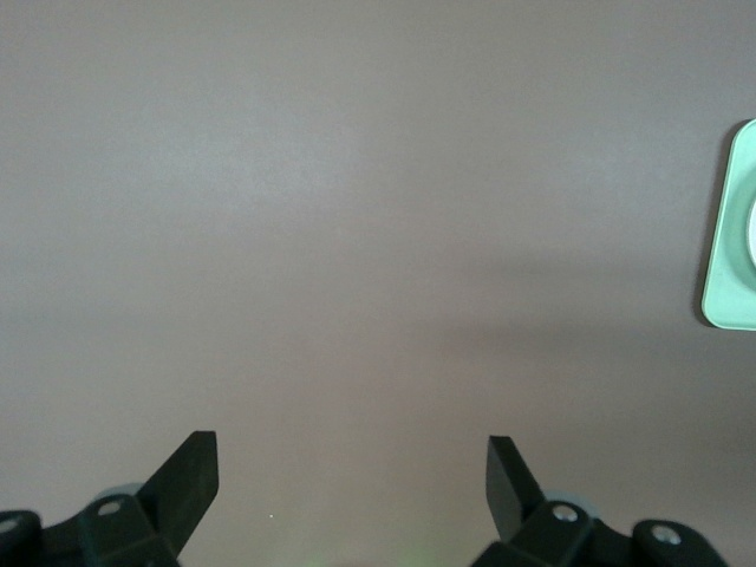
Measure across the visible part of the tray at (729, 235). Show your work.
Actual size ≈ 22.5 cm
Edges: (728, 154), (728, 328)
Size in the image = 328 - 154 = 174 px
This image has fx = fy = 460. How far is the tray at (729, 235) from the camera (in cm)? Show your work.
Depth = focal length · actual size / size in the image = 460 · 22.5 / 174 = 59.5 cm
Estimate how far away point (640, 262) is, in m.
0.596
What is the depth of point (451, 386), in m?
0.634
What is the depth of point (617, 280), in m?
0.601
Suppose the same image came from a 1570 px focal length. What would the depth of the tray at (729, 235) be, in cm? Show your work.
Depth = focal length · actual size / size in the image = 1570 · 22.5 / 174 = 203.0 cm
